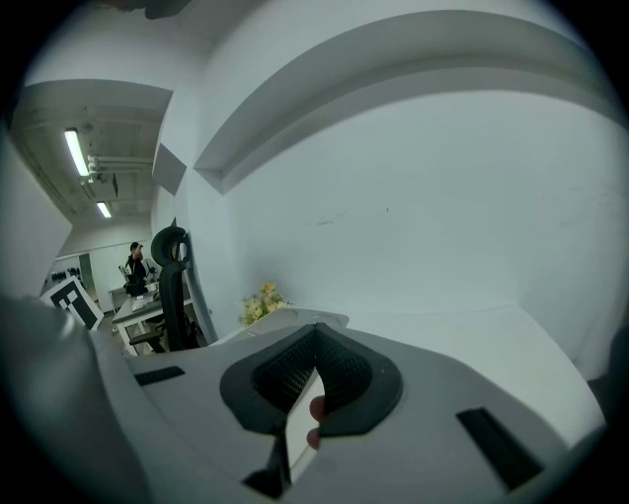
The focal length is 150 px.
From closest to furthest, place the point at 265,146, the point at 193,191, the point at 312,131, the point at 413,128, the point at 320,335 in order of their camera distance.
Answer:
the point at 320,335 → the point at 413,128 → the point at 312,131 → the point at 265,146 → the point at 193,191

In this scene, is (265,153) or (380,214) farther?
(265,153)

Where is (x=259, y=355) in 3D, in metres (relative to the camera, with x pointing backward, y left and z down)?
(-0.061, 0.026, 0.049)

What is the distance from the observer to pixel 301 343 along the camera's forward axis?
81mm

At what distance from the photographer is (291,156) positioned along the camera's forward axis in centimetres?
44.9

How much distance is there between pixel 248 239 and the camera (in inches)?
25.17

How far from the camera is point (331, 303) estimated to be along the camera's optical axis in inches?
18.49

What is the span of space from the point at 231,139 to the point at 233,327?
899 mm

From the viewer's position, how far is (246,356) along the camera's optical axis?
2.28 inches

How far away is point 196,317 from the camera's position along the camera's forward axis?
171.4 centimetres

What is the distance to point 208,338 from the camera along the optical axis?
2.482 ft

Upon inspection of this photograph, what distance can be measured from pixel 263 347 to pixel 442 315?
426mm

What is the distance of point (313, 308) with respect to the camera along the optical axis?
0.512m

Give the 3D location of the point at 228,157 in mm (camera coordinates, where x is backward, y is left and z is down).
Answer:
(-596, 418, -457)

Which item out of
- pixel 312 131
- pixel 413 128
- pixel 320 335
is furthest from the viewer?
pixel 312 131

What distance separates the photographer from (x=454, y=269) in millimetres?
274

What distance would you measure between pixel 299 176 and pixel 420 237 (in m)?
0.389

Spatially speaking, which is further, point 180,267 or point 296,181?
point 180,267

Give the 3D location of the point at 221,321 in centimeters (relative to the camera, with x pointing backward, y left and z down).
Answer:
(-65.4, 47.5, 35.7)

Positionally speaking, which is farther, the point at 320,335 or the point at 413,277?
the point at 413,277

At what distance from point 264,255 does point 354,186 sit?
433mm

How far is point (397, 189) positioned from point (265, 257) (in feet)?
1.705

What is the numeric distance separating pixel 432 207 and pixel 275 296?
19.42 inches
